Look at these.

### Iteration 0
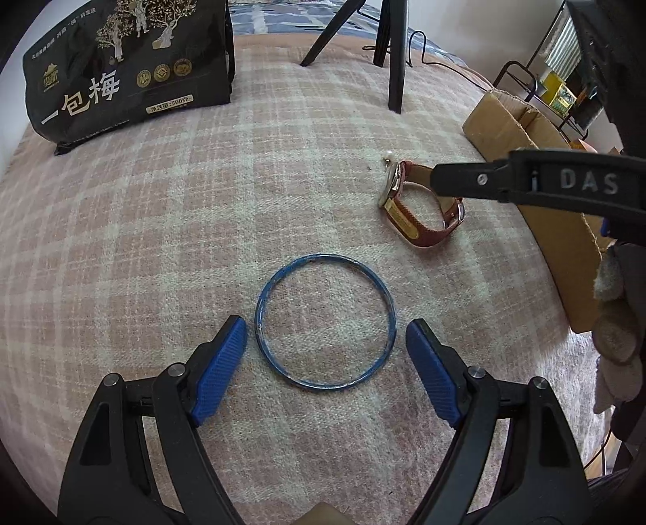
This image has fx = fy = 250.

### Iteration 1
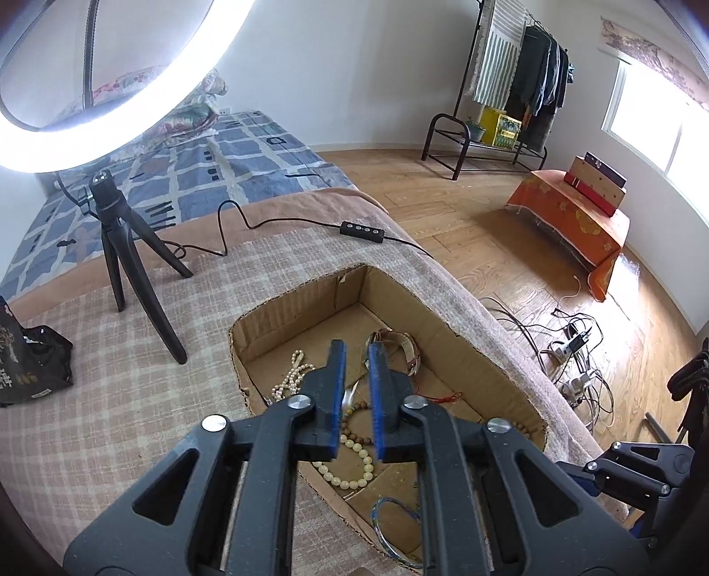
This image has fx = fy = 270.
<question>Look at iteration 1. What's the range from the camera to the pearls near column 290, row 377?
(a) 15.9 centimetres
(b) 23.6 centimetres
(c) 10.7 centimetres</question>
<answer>(b)</answer>
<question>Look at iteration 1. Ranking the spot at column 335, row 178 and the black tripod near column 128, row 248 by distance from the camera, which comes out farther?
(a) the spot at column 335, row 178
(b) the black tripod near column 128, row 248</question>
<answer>(a)</answer>
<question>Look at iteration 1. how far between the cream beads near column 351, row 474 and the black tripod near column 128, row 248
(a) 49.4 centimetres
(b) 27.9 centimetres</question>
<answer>(b)</answer>
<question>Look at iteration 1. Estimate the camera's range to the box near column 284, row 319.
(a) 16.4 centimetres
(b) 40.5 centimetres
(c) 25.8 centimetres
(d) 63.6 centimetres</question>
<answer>(c)</answer>
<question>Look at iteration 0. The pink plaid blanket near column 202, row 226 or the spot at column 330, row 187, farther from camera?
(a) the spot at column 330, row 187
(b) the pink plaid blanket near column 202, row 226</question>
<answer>(a)</answer>
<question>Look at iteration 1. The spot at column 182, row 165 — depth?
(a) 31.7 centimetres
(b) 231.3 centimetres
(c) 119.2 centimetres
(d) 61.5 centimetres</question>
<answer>(d)</answer>
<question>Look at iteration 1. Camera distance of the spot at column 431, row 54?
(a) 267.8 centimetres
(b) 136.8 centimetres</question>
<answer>(b)</answer>
